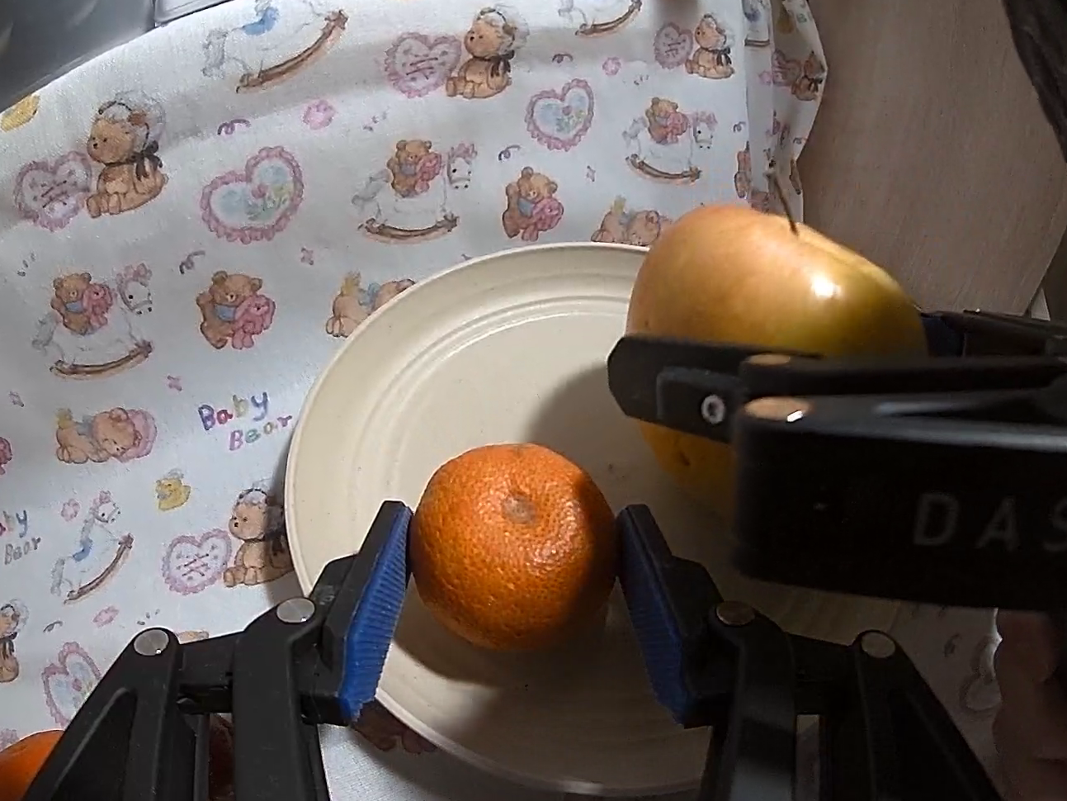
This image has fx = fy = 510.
Can you estimate how wide the larger orange at pixel <513, 538> actually is?
(A) 8.1 centimeters (B) 4.6 centimeters (C) 25.7 centimeters (D) 14.4 centimeters
B
How far from the camera would you say the larger orange at pixel <513, 538> is?
(A) 19.7 centimeters (B) 10.0 centimeters (C) 38.7 centimeters (D) 5.1 centimeters
B
Depth-wise, which is further back, the cream plate or the large yellow-red apple?
(A) the cream plate (B) the large yellow-red apple
A
